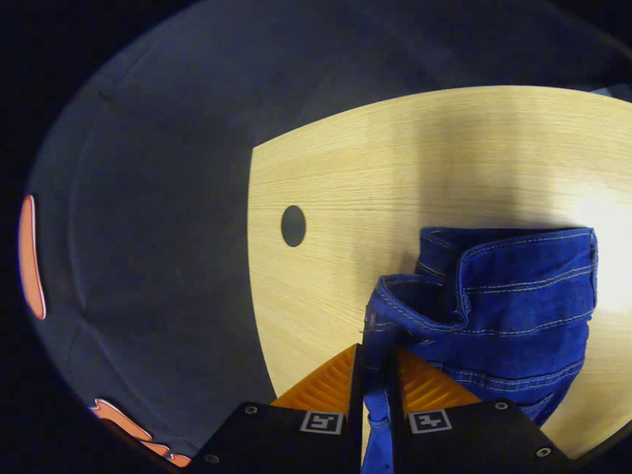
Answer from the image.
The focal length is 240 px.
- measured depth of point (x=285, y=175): 333 millimeters
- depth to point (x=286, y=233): 332 millimeters
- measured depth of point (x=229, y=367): 370 millimeters
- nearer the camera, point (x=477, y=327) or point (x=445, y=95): point (x=477, y=327)
